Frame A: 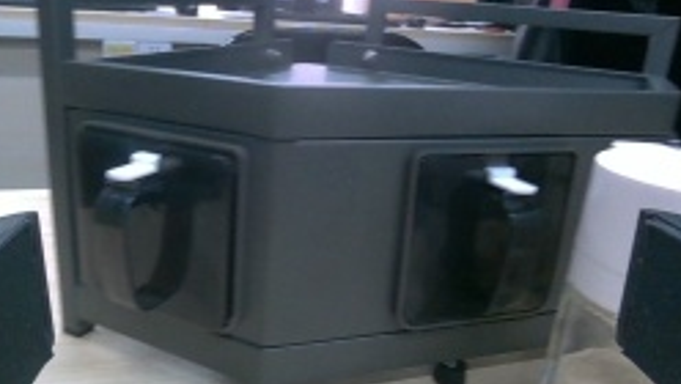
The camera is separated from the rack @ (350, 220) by 251mm.
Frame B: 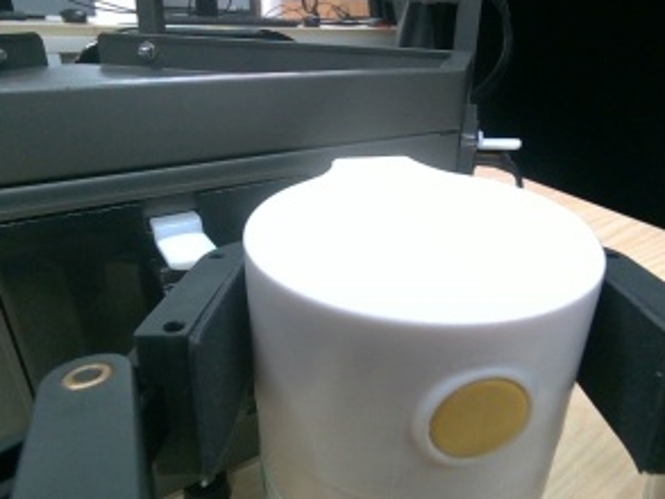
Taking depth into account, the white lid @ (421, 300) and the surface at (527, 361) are 18mm apart.
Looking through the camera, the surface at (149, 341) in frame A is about 282mm away.
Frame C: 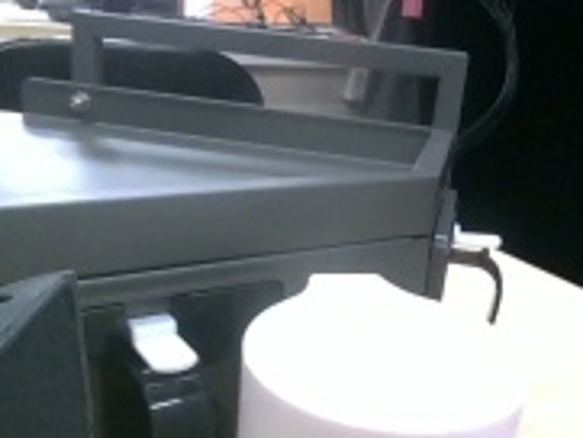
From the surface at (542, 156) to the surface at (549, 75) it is 176mm.
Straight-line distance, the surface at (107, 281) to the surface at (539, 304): 424mm.
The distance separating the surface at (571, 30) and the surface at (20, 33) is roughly 1147mm.
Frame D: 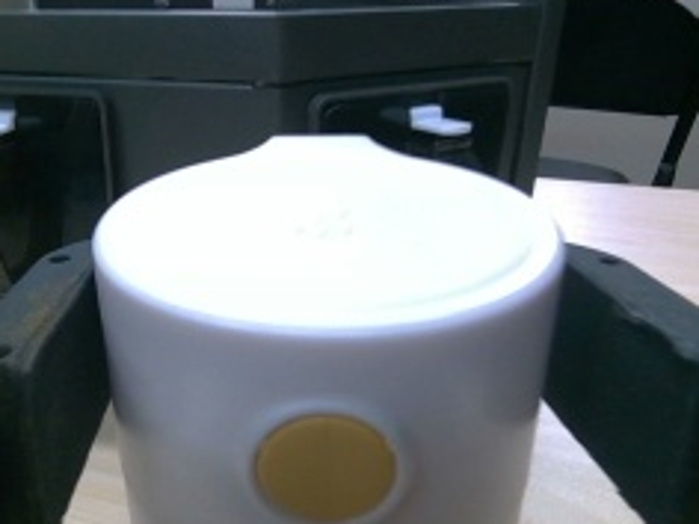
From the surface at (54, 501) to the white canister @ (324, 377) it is 37mm.
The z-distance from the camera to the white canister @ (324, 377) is 65mm.
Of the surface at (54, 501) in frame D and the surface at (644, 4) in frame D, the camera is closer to the surface at (54, 501) in frame D.
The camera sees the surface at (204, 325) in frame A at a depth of 257mm.
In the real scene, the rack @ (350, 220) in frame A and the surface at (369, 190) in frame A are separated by 15mm, point to point.
